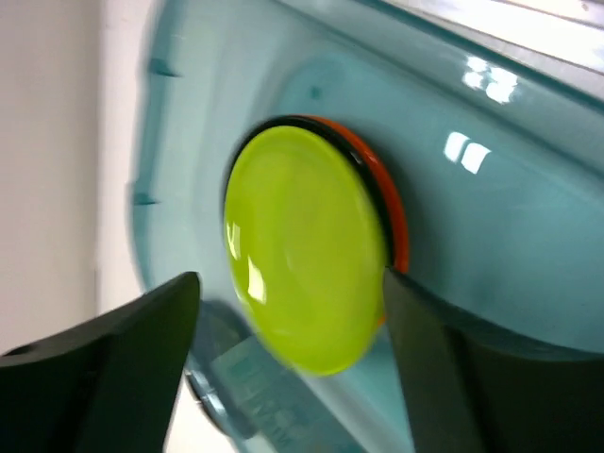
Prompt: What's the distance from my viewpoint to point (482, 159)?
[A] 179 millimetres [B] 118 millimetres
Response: [A] 179 millimetres

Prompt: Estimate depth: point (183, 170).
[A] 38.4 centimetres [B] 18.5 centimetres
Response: [A] 38.4 centimetres

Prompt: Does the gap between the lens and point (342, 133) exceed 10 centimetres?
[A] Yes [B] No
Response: [A] Yes

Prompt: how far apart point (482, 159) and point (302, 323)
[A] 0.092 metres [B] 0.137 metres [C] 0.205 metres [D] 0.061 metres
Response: [B] 0.137 metres

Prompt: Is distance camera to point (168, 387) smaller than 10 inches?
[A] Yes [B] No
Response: [A] Yes

